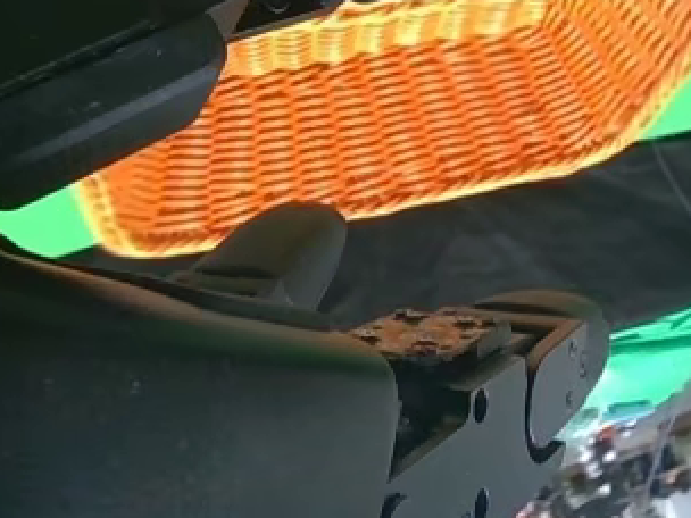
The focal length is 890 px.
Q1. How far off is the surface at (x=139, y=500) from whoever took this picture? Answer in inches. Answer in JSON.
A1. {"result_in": 2.6}

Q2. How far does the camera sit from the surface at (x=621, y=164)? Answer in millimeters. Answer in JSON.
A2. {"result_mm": 1022}

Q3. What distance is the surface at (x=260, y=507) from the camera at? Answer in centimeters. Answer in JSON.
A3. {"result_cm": 7.3}

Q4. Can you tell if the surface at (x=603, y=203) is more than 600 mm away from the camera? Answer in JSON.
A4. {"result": true}

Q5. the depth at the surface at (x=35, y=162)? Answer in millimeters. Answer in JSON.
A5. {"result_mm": 78}

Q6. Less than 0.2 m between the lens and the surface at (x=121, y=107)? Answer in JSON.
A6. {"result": true}

